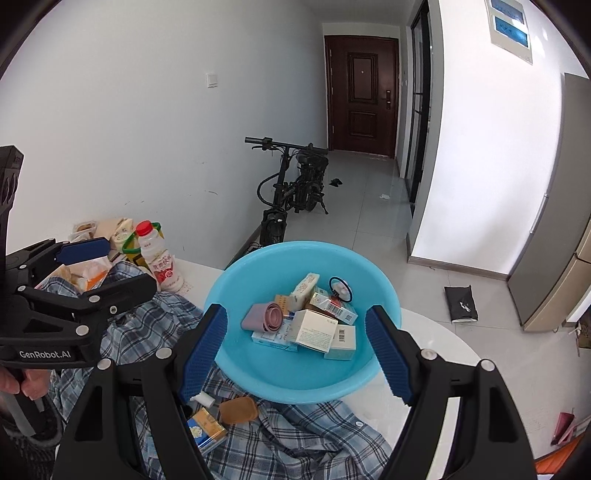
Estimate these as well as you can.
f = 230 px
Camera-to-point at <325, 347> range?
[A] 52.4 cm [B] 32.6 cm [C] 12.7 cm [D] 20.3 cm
[B] 32.6 cm
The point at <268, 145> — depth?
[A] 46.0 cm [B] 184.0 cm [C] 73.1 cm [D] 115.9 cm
[D] 115.9 cm
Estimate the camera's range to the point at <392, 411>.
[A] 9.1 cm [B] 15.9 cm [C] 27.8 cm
[C] 27.8 cm
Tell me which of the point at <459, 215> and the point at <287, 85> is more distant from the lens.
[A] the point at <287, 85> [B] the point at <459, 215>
[A] the point at <287, 85>
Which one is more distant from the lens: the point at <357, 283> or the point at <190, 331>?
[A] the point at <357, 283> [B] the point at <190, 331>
[A] the point at <357, 283>
